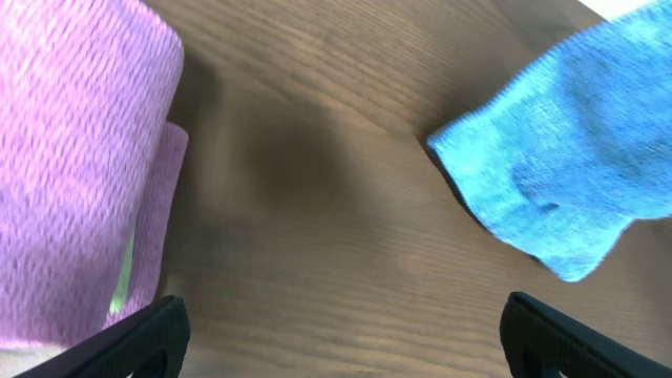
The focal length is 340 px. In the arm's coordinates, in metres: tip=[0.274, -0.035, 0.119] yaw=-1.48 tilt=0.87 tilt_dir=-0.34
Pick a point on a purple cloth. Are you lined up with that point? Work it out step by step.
Purple cloth: at (91, 53)
Going straight down, the gripper lands at: (241, 303)
Gap right in the image: about -0.077 m
Gap up in the image: about 0.079 m
Image right, in the arm's axes = (cos(yaw), sin(yaw)) = (cos(-1.48), sin(-1.48)) = (0.091, -0.996)
Image up, in the arm's axes = (-sin(yaw), cos(yaw)) = (0.996, 0.091)
Move = gap right * image right + gap up * image up = -0.077 * (0.091, -0.996) + 0.079 * (0.996, 0.091) = (0.072, 0.084) m
New position = tip + move = (0.274, -0.035) + (0.072, 0.084) = (0.346, 0.049) m
Length of the move = sqrt(0.072^2 + 0.084^2) = 0.111 m
Lined up (within 0.02 m)? 0.111 >= 0.02, so no
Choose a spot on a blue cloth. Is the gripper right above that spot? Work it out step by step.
Blue cloth: at (557, 156)
Going straight down, the gripper lands at: (241, 303)
Gap right in the image: about 0.200 m
Gap up in the image: about 0.103 m
Image right, in the arm's axes = (cos(yaw), sin(yaw)) = (cos(-1.48), sin(-1.48)) = (0.091, -0.996)
Image up, in the arm's axes = (-sin(yaw), cos(yaw)) = (0.996, 0.091)
Move = gap right * image right + gap up * image up = 0.200 * (0.091, -0.996) + 0.103 * (0.996, 0.091) = (0.121, -0.190) m
New position = tip + move = (0.274, -0.035) + (0.121, -0.190) = (0.395, -0.225) m
Length of the move = sqrt(0.121^2 + (-0.190)^2) = 0.225 m
Lined up (within 0.02 m)? 0.225 >= 0.02, so no
